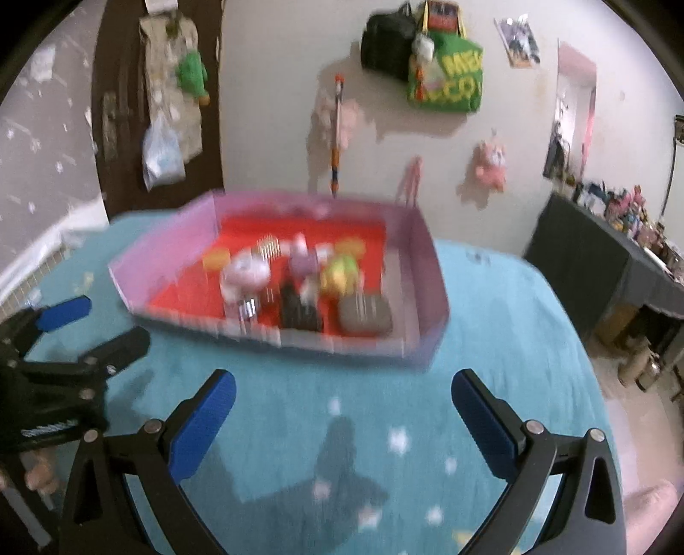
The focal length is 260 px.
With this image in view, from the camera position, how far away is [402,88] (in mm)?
887

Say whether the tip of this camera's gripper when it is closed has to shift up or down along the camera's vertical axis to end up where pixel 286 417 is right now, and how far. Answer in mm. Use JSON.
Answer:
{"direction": "down", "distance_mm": 51}

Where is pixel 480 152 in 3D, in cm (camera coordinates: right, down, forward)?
(65.0, -67.9, 97.4)

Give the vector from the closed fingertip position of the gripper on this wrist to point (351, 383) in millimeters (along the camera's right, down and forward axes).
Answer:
(6, 32, 68)

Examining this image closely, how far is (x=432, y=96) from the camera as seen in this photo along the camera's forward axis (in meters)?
0.779

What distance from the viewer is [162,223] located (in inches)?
17.13

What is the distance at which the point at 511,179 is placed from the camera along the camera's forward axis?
3.400ft

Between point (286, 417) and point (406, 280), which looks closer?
point (286, 417)

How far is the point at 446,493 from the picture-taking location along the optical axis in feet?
0.412

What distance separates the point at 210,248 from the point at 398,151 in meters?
1.069

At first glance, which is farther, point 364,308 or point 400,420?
point 364,308

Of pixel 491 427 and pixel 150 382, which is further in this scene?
pixel 150 382

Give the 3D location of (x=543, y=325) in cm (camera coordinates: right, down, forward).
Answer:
(24.9, 3.6, 25.3)

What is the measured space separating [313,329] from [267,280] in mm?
99

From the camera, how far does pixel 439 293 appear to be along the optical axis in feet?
0.635

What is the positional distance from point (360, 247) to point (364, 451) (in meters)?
0.234

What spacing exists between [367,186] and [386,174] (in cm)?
11.3

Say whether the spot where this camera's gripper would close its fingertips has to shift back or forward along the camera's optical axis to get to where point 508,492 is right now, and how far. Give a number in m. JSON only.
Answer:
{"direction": "back", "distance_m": 0.089}

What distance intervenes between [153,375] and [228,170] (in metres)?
1.434

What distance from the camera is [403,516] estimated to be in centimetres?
11.6

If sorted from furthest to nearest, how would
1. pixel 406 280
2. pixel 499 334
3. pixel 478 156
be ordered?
pixel 478 156, pixel 406 280, pixel 499 334

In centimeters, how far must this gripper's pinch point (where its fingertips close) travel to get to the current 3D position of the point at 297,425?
7.4

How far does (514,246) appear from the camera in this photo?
4.119 feet

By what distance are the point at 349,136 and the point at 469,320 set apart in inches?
41.88

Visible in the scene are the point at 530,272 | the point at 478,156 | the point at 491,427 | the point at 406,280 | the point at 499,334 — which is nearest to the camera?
the point at 491,427

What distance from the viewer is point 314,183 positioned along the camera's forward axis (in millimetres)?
1266

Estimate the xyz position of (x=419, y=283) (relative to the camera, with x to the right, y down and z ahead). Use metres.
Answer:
(0.082, -0.014, 0.271)
